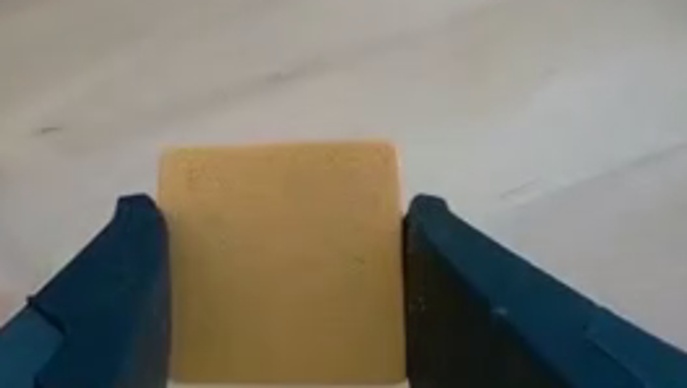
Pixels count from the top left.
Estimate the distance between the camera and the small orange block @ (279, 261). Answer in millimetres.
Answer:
107
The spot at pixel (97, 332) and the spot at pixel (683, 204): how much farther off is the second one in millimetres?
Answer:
147
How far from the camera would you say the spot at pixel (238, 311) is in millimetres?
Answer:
107
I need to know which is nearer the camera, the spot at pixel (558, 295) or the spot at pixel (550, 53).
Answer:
spot at pixel (558, 295)
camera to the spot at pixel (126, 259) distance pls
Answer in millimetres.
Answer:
85
